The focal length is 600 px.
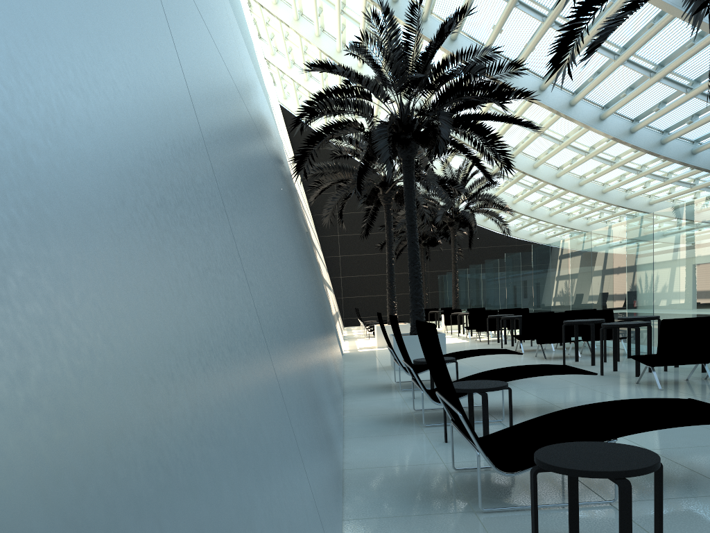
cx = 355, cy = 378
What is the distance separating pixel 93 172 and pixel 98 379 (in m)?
0.45

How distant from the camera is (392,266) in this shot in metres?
17.6

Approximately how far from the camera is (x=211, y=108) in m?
3.05

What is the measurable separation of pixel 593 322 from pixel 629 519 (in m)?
8.44

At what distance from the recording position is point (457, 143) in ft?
40.4

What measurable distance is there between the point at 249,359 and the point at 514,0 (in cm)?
1502

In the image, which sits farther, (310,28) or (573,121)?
(310,28)

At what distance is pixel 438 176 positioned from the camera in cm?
1763

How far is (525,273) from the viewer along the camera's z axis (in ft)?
63.4

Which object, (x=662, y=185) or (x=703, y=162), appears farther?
(x=662, y=185)

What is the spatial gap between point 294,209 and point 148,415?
10.0 meters

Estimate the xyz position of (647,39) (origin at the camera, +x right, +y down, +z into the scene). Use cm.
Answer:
(625, -724, 1289)

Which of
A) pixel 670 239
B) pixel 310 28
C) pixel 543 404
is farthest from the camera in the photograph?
pixel 310 28

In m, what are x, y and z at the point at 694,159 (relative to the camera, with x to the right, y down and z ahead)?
(9.79, -6.31, 17.44)

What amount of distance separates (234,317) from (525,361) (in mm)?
10269

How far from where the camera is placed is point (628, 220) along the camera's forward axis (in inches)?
443

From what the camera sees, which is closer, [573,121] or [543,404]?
[543,404]

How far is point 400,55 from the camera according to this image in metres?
10.6

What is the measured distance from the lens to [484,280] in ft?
81.9

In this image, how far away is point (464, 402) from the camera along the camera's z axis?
7.51m

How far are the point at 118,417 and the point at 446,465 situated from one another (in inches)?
159

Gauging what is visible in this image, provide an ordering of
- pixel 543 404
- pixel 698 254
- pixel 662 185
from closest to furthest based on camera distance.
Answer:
1. pixel 543 404
2. pixel 698 254
3. pixel 662 185

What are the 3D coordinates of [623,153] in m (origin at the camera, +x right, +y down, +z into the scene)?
(8.86, -7.45, 19.93)
